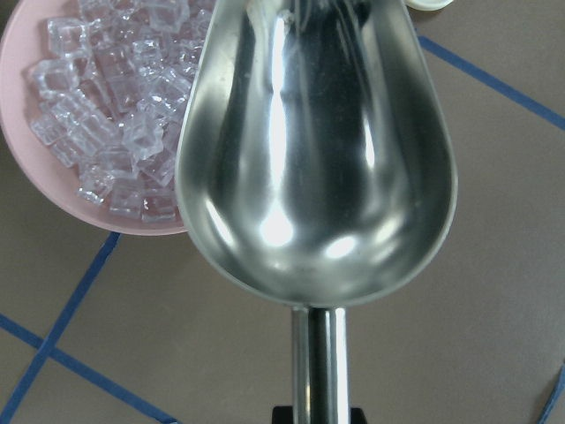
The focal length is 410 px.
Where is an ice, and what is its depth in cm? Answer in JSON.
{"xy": [56, 77], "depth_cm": 28.2}
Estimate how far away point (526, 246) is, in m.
0.358
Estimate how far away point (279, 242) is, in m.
0.129
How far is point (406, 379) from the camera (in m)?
0.351
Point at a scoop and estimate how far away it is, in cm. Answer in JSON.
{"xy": [316, 180], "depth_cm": 13.5}
